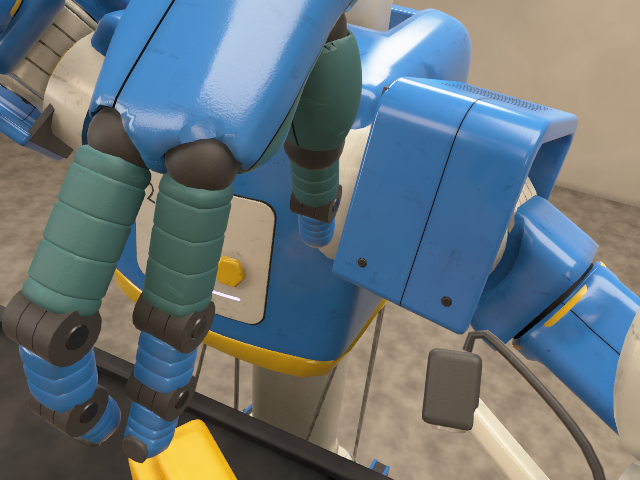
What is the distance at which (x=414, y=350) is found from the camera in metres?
1.81

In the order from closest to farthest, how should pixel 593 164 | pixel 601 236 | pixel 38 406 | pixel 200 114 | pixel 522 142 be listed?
1. pixel 200 114
2. pixel 38 406
3. pixel 522 142
4. pixel 601 236
5. pixel 593 164

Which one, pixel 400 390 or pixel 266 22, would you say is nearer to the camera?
pixel 266 22

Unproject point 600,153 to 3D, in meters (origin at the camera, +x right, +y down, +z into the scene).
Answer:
(1.264, -0.390, 2.543)

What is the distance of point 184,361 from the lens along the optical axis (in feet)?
0.50

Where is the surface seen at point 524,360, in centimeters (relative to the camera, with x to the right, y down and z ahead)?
(65.5, 38.6, 180.9)

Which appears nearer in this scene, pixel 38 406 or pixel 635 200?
pixel 38 406

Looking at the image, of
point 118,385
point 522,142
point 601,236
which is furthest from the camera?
point 601,236

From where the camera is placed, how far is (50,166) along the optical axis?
8.214ft

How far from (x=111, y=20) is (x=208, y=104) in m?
0.44

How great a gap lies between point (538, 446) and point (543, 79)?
1.61 metres

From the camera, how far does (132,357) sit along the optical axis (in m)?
1.70

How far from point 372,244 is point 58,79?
0.33 m

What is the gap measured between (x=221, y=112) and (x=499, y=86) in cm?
266.4

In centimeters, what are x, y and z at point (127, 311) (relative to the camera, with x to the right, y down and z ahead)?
(-63.0, 23.4, 184.7)

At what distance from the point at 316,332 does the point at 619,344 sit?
0.852 ft

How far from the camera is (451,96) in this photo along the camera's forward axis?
1.153ft

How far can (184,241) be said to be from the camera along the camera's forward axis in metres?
0.14

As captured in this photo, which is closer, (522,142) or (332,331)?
(522,142)

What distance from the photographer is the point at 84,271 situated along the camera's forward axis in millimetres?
132

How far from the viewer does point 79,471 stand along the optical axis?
52.4cm

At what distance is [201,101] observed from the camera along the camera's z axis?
0.12 meters

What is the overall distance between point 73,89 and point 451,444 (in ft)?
4.52
